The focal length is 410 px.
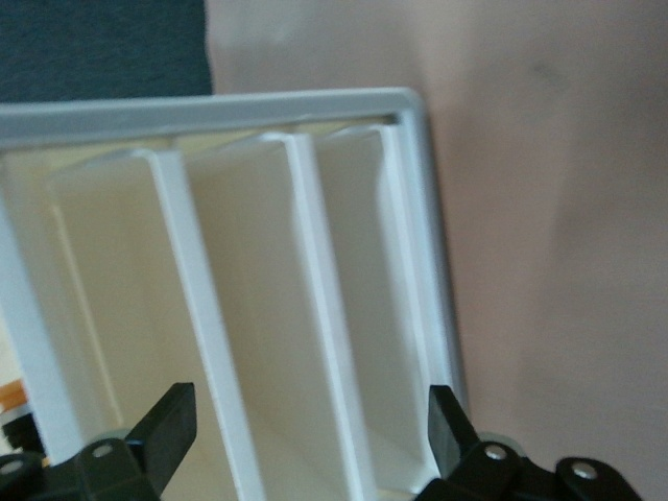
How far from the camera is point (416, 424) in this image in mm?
294

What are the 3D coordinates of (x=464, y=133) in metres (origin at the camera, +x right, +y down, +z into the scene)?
(0.073, -0.070, 0.231)

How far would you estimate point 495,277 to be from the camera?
0.772 ft

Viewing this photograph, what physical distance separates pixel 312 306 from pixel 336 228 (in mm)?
66

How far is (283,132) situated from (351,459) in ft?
0.628

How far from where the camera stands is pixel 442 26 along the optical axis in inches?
8.95

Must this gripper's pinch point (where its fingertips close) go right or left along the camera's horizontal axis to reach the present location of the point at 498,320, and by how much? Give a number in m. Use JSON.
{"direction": "right", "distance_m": 0.106}

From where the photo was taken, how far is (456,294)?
0.866 ft

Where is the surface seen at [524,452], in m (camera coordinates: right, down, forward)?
(0.113, 0.119, 0.241)

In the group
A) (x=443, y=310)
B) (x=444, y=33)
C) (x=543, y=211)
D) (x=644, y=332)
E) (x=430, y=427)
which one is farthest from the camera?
(x=443, y=310)

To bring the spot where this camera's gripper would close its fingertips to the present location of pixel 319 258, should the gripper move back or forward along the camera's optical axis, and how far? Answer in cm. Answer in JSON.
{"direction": "forward", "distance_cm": 6.8}

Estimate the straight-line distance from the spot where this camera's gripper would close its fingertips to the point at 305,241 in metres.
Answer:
0.101

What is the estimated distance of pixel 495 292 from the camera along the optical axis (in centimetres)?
23.8

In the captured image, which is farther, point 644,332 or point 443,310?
point 443,310

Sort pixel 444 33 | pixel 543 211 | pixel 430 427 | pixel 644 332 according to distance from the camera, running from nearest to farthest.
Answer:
pixel 430 427
pixel 644 332
pixel 543 211
pixel 444 33

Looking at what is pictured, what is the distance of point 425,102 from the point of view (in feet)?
0.822

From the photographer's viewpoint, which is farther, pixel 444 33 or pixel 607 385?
pixel 444 33

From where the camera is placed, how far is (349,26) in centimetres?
29.3

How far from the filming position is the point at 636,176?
16.5cm

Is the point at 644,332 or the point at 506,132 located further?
the point at 506,132

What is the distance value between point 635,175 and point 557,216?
0.037 meters

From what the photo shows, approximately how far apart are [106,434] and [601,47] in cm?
27.0

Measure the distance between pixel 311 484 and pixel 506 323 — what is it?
198mm

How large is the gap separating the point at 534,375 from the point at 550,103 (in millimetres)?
145

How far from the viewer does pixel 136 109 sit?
0.545 ft

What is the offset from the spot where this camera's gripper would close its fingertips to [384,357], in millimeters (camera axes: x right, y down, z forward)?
(46, 16, 144)

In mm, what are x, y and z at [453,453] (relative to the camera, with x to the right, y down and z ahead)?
(34, 58, 118)
